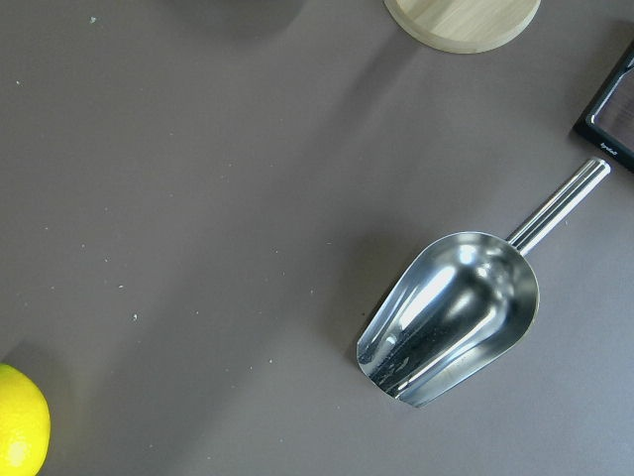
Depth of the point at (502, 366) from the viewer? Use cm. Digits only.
37.2
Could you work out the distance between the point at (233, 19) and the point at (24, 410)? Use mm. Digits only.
347
